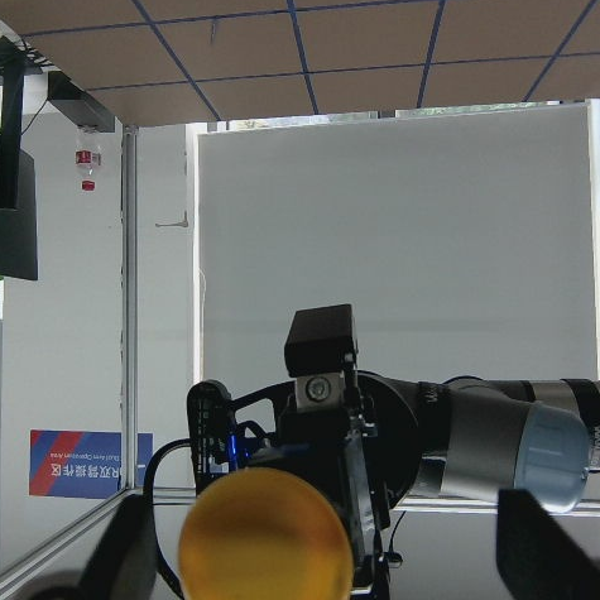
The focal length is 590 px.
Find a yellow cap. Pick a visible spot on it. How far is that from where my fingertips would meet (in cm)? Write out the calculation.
Where the fingertips would meet: pixel (323, 509), depth ≈ 16.0 cm
Yellow cap: pixel (264, 537), depth ≈ 12.0 cm
Forward = object depth - fingertip depth = 12.0 - 16.0 = -4.0 cm
Right of the fingertips ≈ -1.5 cm
Down from the fingertips ≈ -0.9 cm
Total distance = sqrt(forward^2 + right^2 + down^2) = sqrt((-4.0)^2 + (-1.5)^2 + (-0.9)^2) = 4.4 cm
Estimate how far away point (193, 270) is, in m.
2.563
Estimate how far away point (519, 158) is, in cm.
246.0
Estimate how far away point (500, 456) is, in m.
0.356
